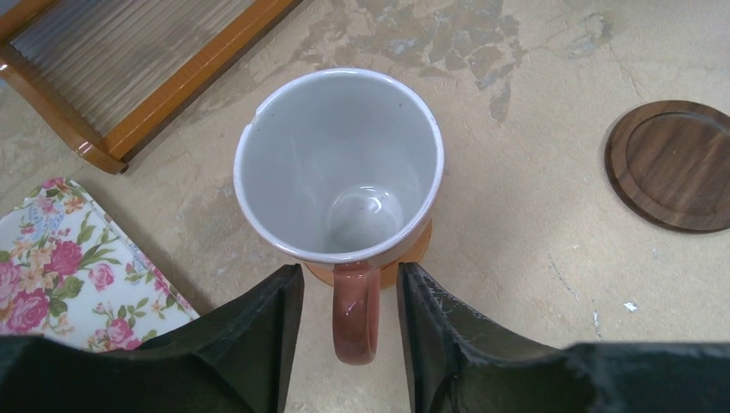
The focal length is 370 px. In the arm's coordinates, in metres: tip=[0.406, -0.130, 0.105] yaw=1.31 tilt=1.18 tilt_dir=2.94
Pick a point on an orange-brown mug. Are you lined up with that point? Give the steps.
Orange-brown mug: at (338, 165)
Where the gripper would land if it went straight down: (351, 272)
Error right in the image ≈ -0.016 m
Error up in the image ≈ 0.068 m
Image right, in the arm's axes = (cos(yaw), sin(yaw)) = (cos(1.31), sin(1.31)) = (0.258, 0.966)
Image up, in the arm's axes = (-sin(yaw), cos(yaw)) = (-0.966, 0.258)
Move = error right · image right + error up · image up = -0.016 · (0.258, 0.966) + 0.068 · (-0.966, 0.258) = (-0.070, 0.002) m
Goal = tip + move = (0.406, -0.130) + (-0.070, 0.002) = (0.336, -0.128) m
Length of the move = √((-0.070)² + 0.002²) = 0.070 m
Lined up (within 0.02 m)? 0.070 ≥ 0.02, so no
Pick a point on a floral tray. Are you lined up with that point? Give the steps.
Floral tray: at (87, 296)
Where the gripper would land if it went straight down: (351, 272)
Error right in the image ≈ -0.196 m
Error up in the image ≈ 0.002 m
Image right, in the arm's axes = (cos(yaw), sin(yaw)) = (cos(1.31), sin(1.31)) = (0.258, 0.966)
Image up, in the arm's axes = (-sin(yaw), cos(yaw)) = (-0.966, 0.258)
Move = error right · image right + error up · image up = -0.196 · (0.258, 0.966) + 0.002 · (-0.966, 0.258) = (-0.053, -0.189) m
Goal = tip + move = (0.406, -0.130) + (-0.053, -0.189) = (0.353, -0.319) m
Length of the move = √((-0.053)² + (-0.189)²) = 0.196 m
Lined up (within 0.02 m)? 0.196 ≥ 0.02, so no
